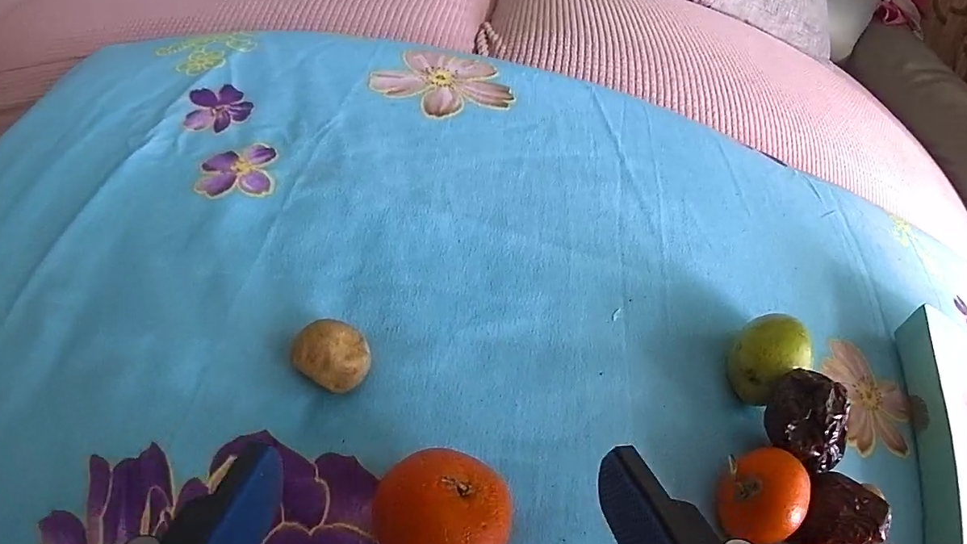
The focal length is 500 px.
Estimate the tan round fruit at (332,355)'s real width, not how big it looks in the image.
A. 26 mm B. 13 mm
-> A.
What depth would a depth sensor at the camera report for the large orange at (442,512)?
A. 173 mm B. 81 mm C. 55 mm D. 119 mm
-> D.
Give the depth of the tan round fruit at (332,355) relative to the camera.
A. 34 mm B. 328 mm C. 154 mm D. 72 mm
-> C.
